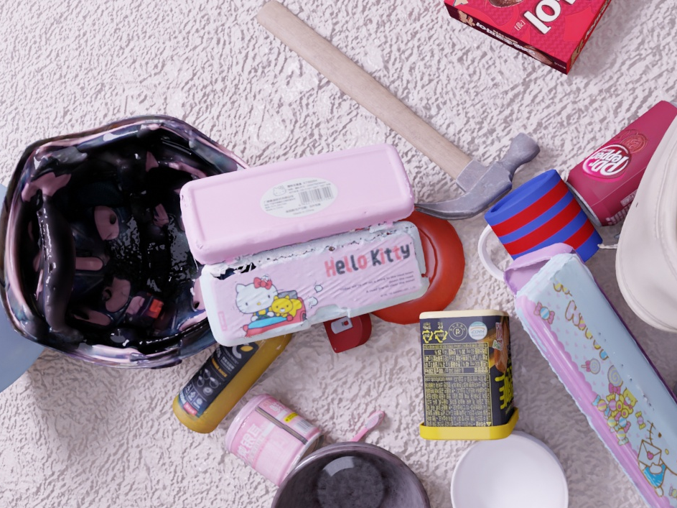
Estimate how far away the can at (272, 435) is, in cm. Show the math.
Edge pixels: (243, 406), (309, 453)
True size ≈ 8.1 cm
Size in pixels = √((309 - 243)² + (453 - 406)²) = 81 px
Focal length ≈ 660 px
Depth = focal length × true size / size in pixels = 660 × 8.1 / 81 = 66.0 cm
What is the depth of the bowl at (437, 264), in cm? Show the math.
Edge pixels: (441, 218), (403, 324)
True size ≈ 11.0 cm
Size in pixels = √((441 - 403)² + (324 - 218)²) = 113 px
Depth = focal length × true size / size in pixels = 660 × 11.0 / 113 = 64.2 cm
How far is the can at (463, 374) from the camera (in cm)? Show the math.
Edge pixels: (468, 310), (468, 440)
True size ≈ 11.4 cm
Size in pixels = 440 - 310 = 130 px
Depth = focal length × true size / size in pixels = 660 × 11.4 / 130 = 57.9 cm
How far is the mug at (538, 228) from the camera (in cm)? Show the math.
Edge pixels: (484, 266), (581, 206)
True size ≈ 10.3 cm
Size in pixels = √((581 - 484)² + (266 - 206)²) = 114 px
Depth = focal length × true size / size in pixels = 660 × 10.3 / 114 = 59.6 cm
